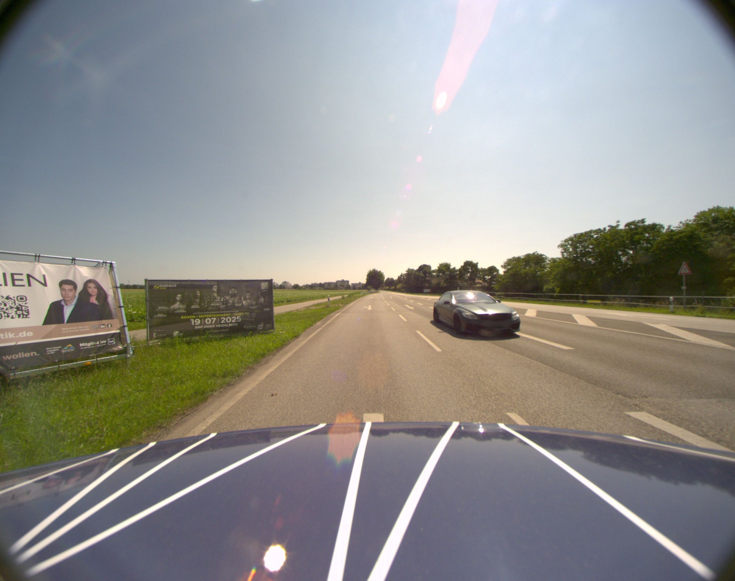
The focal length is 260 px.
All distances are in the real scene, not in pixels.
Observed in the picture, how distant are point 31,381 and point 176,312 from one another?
3.71m

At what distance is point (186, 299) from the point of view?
7723 mm

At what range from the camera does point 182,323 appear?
769 centimetres

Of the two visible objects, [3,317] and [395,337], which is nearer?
[3,317]

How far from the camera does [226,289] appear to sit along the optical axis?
324 inches

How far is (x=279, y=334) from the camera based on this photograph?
9.10 meters

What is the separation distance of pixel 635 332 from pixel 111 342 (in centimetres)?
1457

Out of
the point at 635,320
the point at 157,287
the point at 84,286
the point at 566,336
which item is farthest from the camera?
the point at 635,320

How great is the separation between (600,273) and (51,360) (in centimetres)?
6652

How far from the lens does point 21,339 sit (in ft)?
13.7

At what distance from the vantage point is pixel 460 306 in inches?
394

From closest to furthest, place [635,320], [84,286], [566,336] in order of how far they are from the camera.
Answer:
[84,286] → [566,336] → [635,320]

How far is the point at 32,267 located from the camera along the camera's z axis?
14.8ft

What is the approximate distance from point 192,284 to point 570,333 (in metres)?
12.2

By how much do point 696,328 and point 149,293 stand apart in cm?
1858

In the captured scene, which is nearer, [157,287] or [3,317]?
[3,317]

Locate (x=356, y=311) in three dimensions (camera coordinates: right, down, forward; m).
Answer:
(-0.96, 1.32, 19.22)

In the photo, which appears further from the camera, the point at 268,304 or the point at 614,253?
the point at 614,253

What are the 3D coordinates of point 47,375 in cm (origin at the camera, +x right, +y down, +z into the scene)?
(-536, 137, 430)

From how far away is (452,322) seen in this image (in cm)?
947

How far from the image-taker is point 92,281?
5250 millimetres

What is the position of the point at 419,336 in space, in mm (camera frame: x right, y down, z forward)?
(1767, 1484, 8951)

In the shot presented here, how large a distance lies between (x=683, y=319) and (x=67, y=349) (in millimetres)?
22958
